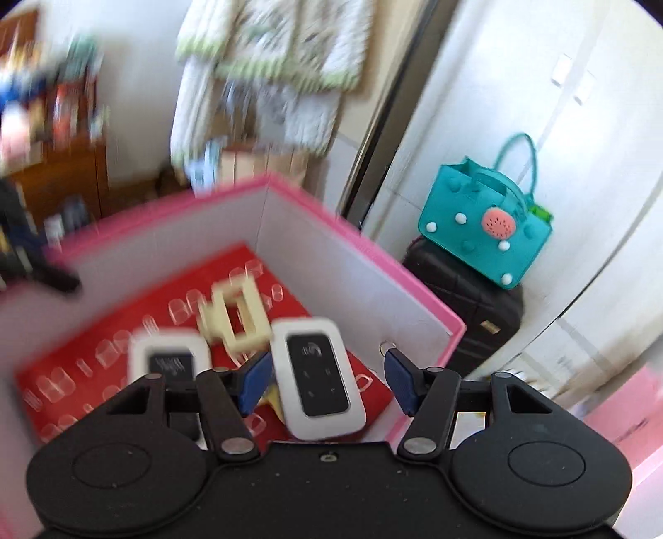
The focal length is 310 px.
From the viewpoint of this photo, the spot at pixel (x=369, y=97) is 0.92 m away.
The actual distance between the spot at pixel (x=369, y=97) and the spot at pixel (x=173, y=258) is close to 0.97 m.
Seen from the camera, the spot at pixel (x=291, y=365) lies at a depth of 0.22 m.
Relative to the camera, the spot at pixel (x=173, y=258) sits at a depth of 0.24 m.
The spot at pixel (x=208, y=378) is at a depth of 0.09 m.
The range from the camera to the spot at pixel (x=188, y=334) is 0.22 m.
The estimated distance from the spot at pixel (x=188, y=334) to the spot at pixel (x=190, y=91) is 0.79 m.
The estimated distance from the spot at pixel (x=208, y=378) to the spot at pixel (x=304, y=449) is 0.04 m.
